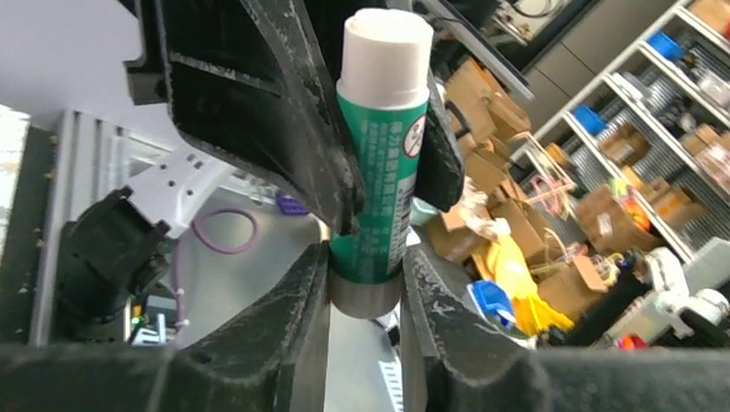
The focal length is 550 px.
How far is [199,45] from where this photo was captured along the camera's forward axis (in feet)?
0.505

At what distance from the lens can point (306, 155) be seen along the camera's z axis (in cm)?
12.1

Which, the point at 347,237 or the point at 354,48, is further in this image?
the point at 347,237

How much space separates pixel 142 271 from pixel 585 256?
319.7 cm

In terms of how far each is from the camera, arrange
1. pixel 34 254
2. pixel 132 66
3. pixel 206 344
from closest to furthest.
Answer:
pixel 206 344
pixel 132 66
pixel 34 254

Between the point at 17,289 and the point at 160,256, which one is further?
the point at 17,289

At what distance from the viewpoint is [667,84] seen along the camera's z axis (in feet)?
12.575

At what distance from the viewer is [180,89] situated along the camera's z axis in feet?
0.519

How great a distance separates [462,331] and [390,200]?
0.039m

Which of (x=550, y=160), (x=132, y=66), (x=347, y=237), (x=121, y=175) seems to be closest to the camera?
(x=347, y=237)

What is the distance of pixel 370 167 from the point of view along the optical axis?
0.376 ft

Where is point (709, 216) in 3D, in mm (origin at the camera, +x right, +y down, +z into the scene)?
(2173, 64, 3394)

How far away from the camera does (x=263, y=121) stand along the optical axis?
14.2cm

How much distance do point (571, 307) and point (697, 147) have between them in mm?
1372

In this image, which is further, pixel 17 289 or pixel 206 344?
pixel 17 289

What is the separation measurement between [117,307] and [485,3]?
73.1cm

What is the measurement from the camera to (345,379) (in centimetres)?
75.4

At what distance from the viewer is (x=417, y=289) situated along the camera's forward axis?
11.1 centimetres

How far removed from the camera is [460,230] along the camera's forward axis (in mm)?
3060

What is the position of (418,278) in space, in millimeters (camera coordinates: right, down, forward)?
(11, 15, 117)

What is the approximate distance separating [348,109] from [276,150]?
0.113 feet

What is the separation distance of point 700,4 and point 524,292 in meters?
2.474

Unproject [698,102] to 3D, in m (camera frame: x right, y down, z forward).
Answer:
(2.237, -0.697, 3.576)
